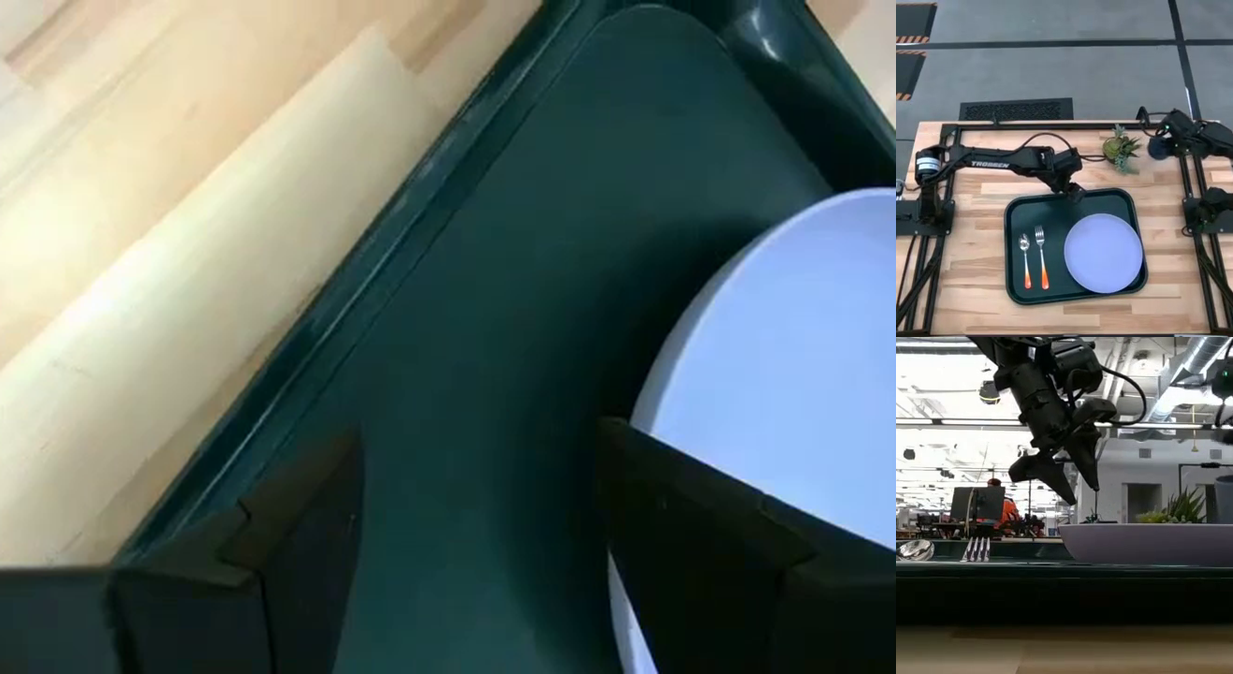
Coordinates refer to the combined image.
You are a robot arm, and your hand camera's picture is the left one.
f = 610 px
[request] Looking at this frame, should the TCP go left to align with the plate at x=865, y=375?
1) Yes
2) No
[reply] 2) No
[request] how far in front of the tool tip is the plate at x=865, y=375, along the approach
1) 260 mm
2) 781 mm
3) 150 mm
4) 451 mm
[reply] 3) 150 mm
